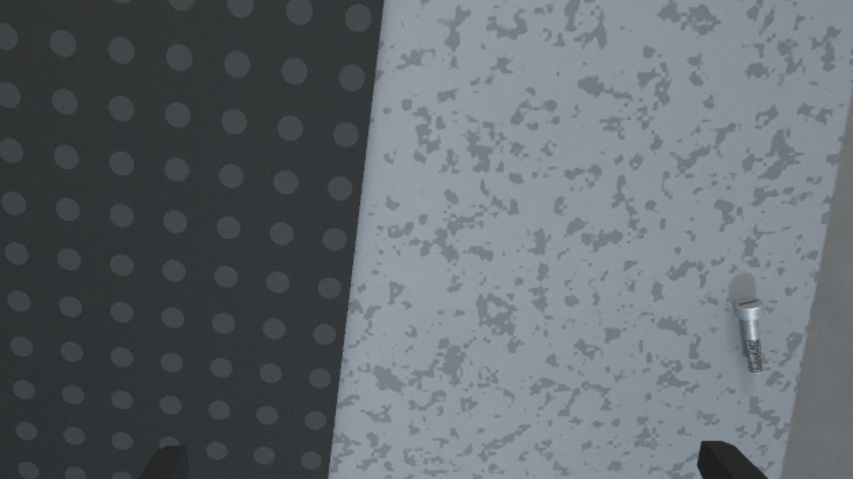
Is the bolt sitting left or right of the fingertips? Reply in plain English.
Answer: Right!
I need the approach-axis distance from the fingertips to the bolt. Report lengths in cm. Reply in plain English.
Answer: 8.5 centimeters.
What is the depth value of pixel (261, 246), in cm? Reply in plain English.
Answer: The camera is 18.5 centimeters from pixel (261, 246).
